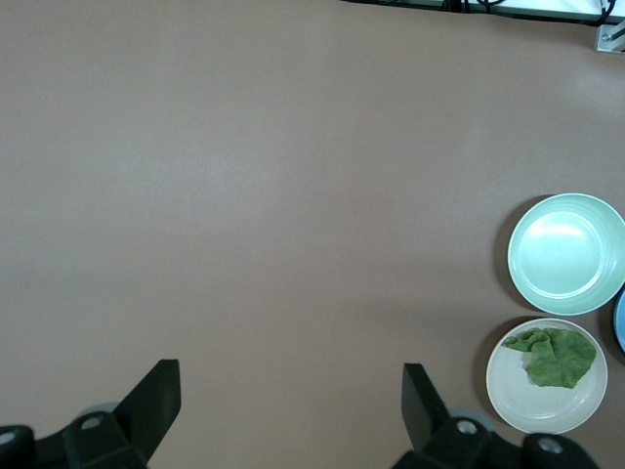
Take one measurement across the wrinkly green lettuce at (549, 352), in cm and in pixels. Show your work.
Actual size ≈ 9.9 cm
Opposite edges: (547, 385), (551, 328)
Apparent size = sqrt((551 - 547)^2 + (385 - 328)^2) = 57 px
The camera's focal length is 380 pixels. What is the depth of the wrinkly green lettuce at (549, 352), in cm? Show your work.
Depth = focal length * actual size / apparent size = 380 * 9.9 / 57 = 66.0 cm
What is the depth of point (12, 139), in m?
0.63
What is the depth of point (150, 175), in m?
0.63
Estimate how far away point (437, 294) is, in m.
0.64
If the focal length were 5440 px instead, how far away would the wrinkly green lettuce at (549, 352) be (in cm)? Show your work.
Depth = focal length * actual size / apparent size = 5440 * 9.9 / 57 = 944.8 cm
